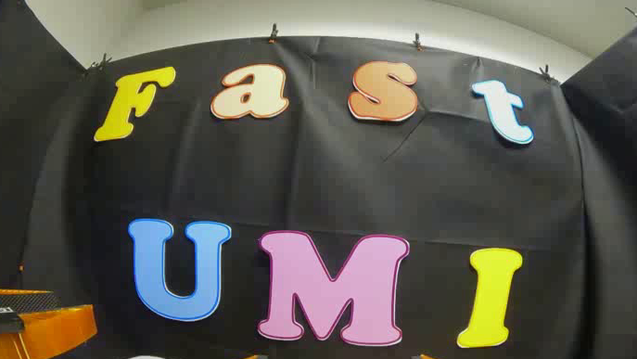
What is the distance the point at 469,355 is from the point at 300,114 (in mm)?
846

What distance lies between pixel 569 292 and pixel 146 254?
1214 mm

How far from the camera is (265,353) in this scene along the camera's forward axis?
0.59m

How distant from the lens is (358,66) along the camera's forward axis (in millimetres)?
841

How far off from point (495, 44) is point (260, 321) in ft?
4.56

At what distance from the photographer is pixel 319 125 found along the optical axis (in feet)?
2.49

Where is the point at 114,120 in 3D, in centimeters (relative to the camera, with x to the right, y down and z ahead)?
(-66.5, -25.9, 78.5)

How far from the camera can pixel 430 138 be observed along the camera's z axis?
741 mm

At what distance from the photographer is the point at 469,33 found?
0.96 metres

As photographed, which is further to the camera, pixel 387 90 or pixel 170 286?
pixel 387 90

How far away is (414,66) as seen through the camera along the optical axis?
32.89 inches

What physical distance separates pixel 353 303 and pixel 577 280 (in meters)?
0.70

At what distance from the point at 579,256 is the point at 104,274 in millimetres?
1426

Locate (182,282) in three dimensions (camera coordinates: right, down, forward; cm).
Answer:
(-35.0, 27.8, 64.3)

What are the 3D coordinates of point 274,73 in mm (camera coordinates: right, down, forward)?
(-130, -363, 825)

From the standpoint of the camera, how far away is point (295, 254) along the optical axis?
25.59 inches

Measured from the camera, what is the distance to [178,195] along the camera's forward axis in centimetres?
71.0

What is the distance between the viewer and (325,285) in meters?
0.62

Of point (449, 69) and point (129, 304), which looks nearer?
point (129, 304)

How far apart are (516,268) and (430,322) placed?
0.29 meters

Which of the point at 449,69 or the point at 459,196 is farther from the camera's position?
the point at 449,69
